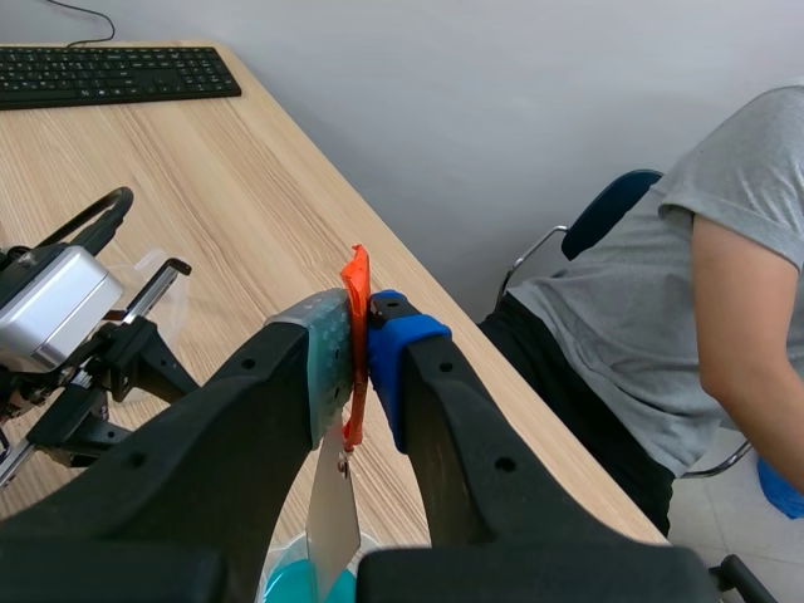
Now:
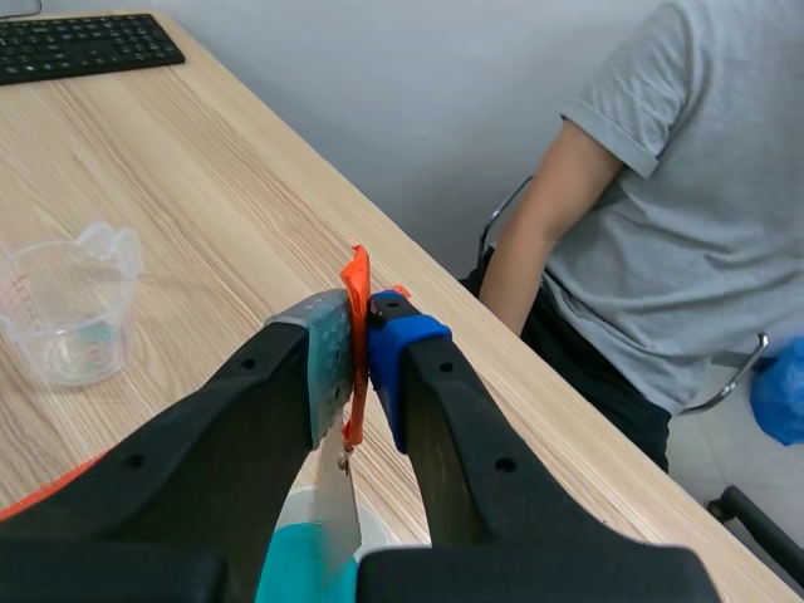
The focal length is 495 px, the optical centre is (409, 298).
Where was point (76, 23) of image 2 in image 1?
[146, 52]
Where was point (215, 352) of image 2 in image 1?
hidden
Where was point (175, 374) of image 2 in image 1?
hidden
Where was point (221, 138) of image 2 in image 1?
[269, 172]
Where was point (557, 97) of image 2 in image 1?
[588, 155]
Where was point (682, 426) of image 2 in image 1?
[687, 489]
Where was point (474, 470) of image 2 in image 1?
on the gripper
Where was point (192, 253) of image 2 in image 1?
[234, 281]
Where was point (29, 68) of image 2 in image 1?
[101, 92]
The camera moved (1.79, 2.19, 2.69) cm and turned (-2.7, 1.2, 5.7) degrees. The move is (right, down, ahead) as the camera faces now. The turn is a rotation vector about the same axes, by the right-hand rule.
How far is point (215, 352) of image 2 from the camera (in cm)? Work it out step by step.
Same point in image 1: hidden, so can't triangulate
Depth by eye ≈ 44.2 cm
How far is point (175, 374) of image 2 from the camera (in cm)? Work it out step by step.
Same point in image 1: hidden, so can't triangulate
Depth by eye ≈ 42.0 cm
